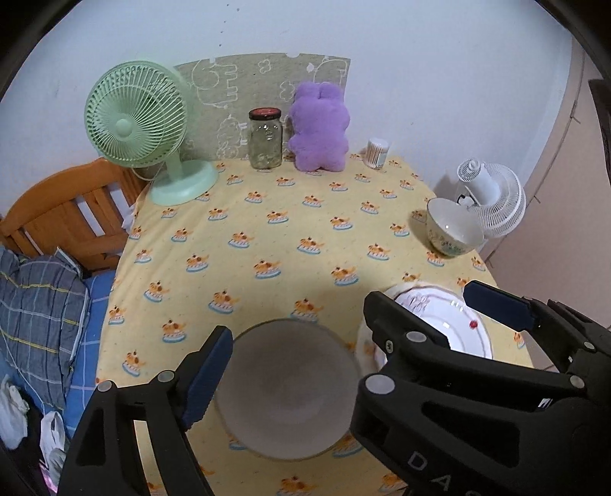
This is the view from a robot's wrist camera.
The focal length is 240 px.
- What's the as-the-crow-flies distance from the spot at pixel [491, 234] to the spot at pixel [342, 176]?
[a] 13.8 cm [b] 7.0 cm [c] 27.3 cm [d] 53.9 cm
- d
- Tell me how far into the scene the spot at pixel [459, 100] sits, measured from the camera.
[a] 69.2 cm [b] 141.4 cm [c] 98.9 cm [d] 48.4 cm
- d
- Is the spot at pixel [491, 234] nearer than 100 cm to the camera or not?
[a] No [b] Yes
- b
